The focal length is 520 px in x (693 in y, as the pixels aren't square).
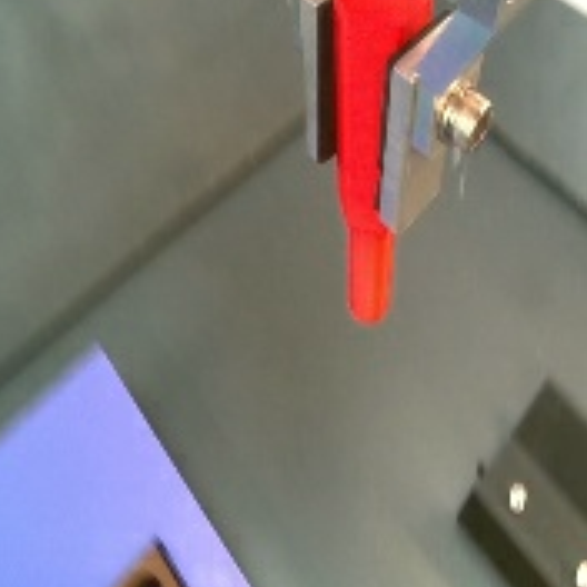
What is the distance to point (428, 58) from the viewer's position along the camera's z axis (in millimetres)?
105

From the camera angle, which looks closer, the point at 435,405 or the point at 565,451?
the point at 565,451

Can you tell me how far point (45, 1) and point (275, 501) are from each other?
0.308 m

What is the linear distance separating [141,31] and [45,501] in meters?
0.263

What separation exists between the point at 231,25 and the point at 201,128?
0.234 feet

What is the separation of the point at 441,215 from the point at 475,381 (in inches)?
4.64

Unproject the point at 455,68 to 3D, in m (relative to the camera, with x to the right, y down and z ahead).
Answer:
(0.033, -0.035, 0.103)

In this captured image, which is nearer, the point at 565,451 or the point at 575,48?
the point at 565,451

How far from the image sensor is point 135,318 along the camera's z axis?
411 millimetres

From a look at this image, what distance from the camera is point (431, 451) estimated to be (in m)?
0.355

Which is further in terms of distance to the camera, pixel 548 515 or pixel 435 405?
pixel 435 405

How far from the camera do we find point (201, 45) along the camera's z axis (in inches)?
16.97

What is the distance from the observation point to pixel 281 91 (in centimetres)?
47.2

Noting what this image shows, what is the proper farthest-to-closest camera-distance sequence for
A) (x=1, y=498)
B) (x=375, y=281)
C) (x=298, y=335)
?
(x=298, y=335) → (x=1, y=498) → (x=375, y=281)

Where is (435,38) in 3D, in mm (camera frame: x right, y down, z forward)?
(30, -40, 106)

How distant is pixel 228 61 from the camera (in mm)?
443

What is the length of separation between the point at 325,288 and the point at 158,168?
152mm

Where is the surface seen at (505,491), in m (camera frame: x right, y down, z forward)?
(0.139, 0.098, 0.334)

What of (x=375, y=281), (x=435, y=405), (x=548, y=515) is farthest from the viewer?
(x=435, y=405)

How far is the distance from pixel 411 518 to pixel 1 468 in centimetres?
24.6

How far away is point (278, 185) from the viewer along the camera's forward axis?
1.504 ft

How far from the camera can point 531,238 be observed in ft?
1.388

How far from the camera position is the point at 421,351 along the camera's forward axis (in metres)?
0.386
